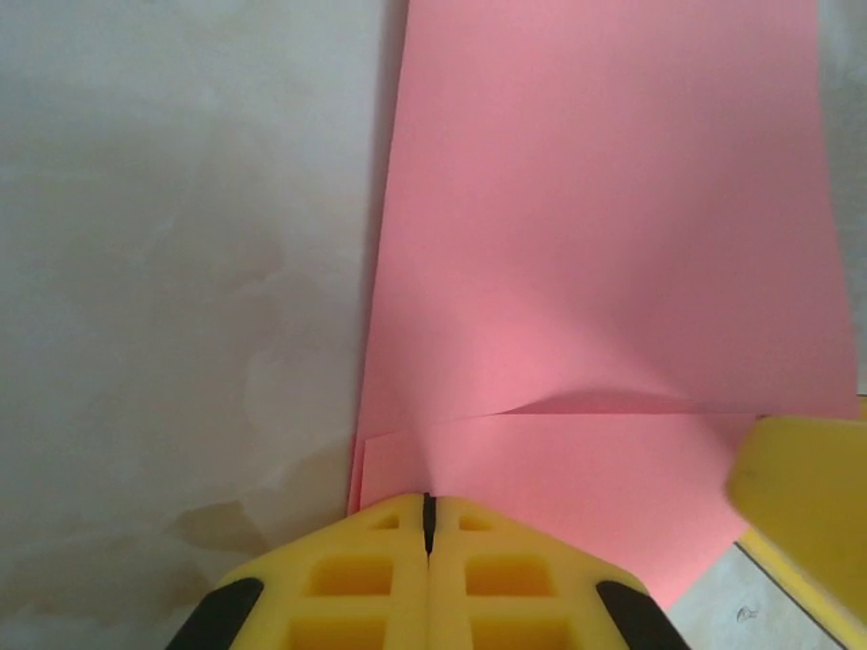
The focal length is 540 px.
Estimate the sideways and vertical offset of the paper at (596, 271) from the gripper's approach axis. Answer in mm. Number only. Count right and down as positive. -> 32, -37
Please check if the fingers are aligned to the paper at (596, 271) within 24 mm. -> no
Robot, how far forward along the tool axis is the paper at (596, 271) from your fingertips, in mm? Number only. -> 28
